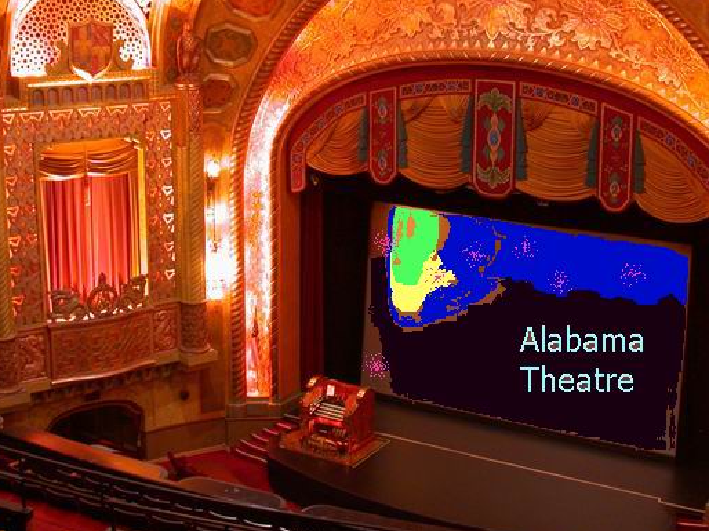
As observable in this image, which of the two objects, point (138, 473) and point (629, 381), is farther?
point (629, 381)

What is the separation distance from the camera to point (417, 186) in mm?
13998

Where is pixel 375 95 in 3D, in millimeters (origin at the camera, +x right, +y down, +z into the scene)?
(225, -1788, 13409)

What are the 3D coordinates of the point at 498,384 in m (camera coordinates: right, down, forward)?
(1.63, 1.34, 14.44)

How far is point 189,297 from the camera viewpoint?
1351cm

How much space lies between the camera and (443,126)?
1311cm

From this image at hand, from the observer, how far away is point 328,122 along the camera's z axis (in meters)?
13.7

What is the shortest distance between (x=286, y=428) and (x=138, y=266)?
97.5 inches

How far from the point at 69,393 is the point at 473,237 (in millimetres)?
4640

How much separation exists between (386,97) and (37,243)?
3.84 m

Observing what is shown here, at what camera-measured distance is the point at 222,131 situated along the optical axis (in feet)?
44.0

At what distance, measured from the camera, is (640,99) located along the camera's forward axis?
38.2 ft

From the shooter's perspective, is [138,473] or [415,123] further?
[415,123]

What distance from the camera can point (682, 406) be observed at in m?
13.2

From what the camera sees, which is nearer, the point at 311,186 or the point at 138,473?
the point at 138,473

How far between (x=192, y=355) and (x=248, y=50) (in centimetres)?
326

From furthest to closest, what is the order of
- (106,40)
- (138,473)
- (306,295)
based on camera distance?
(306,295)
(106,40)
(138,473)

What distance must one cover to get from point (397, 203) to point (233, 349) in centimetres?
243

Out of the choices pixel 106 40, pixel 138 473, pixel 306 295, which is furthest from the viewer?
pixel 306 295

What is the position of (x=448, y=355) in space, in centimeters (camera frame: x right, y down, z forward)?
(110, 104, 1478)

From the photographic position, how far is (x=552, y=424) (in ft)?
46.4

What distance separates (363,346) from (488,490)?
3.18m

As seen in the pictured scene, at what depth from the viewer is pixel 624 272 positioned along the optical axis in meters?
13.3
